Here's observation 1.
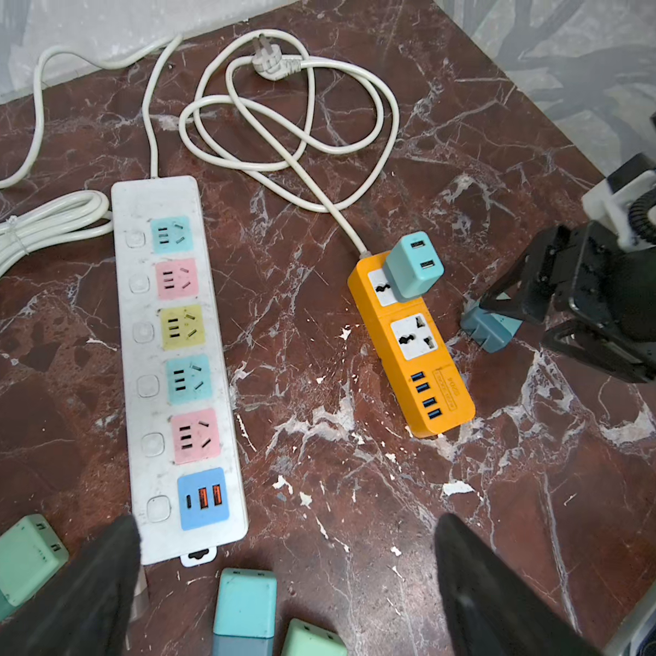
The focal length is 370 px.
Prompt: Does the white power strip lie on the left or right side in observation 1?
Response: Left

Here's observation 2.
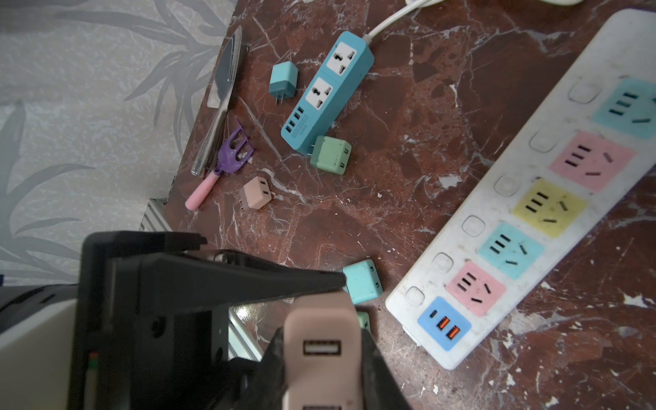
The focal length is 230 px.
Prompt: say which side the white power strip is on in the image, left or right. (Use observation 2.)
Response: Right

